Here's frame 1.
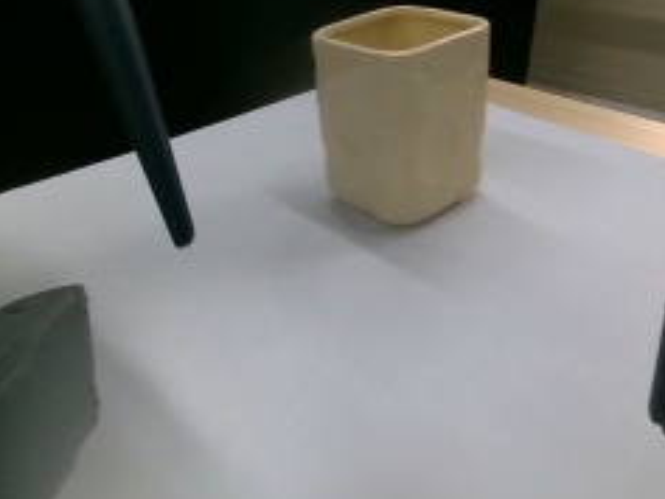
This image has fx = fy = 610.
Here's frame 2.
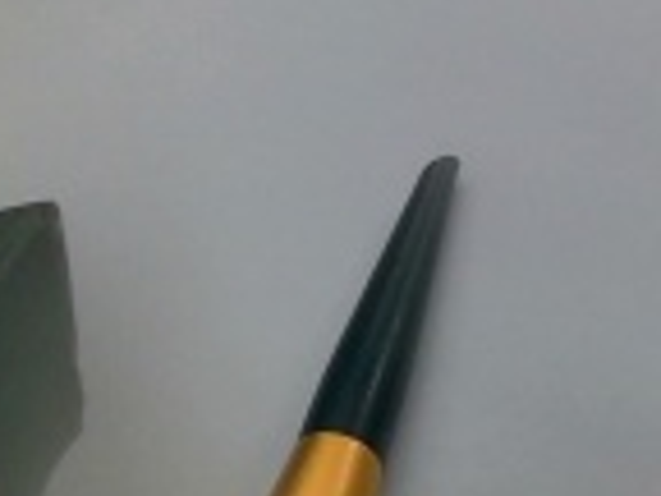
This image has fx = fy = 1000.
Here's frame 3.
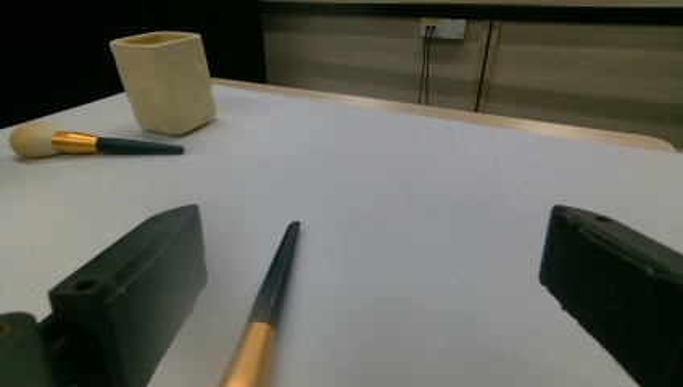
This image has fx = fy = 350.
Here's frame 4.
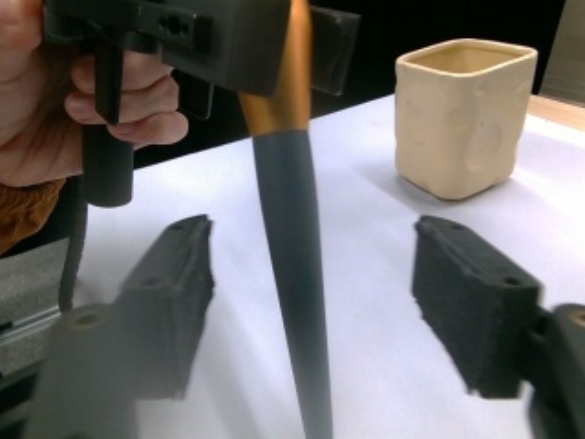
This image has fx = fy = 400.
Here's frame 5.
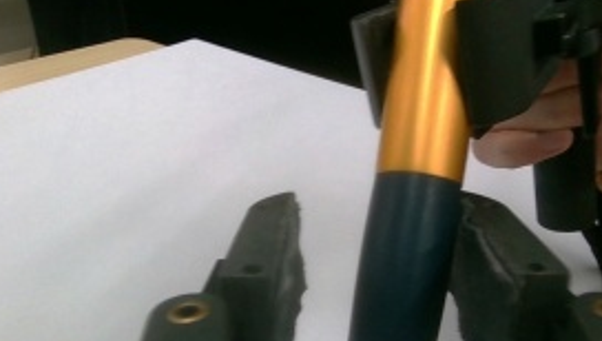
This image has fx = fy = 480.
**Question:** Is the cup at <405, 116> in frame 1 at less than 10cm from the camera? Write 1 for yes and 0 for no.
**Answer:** 0

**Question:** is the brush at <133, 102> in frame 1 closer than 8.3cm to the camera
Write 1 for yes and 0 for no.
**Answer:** 0

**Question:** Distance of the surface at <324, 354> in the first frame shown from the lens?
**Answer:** 28.8cm

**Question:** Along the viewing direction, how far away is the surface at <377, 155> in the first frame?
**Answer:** 35.1cm

